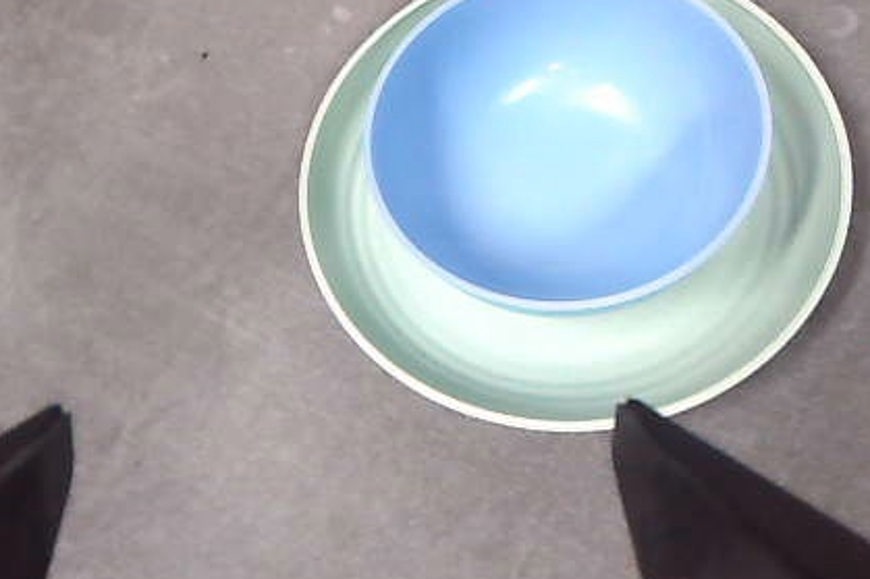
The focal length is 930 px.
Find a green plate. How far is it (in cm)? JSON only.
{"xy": [673, 347], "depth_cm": 33.5}
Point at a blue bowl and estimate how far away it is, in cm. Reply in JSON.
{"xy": [572, 123], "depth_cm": 38.8}
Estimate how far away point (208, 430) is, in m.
0.369
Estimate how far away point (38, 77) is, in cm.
46.8
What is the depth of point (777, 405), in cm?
32.4
